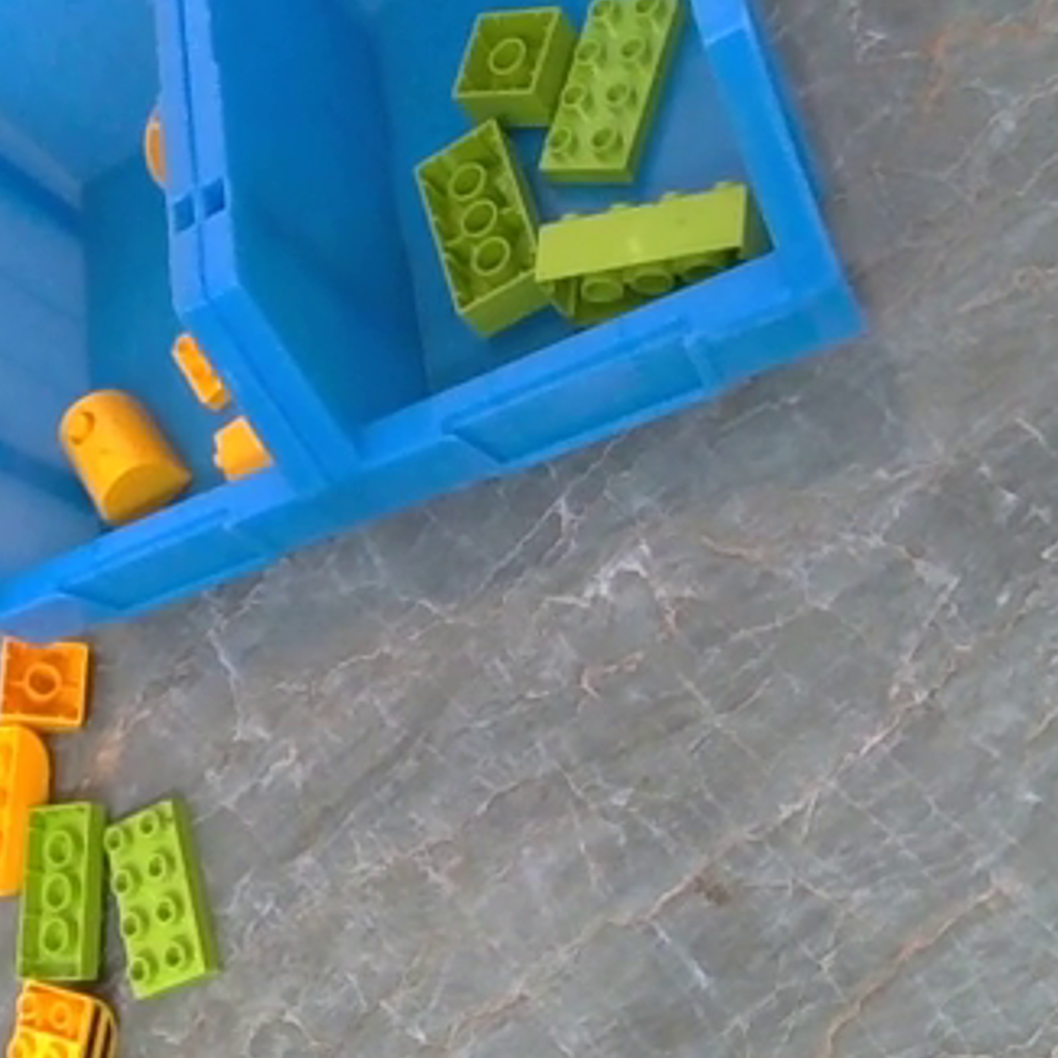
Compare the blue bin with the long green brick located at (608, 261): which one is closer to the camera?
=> long green brick
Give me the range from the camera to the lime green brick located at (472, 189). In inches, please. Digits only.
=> 16.9
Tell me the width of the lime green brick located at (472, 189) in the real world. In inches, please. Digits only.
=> 1.4
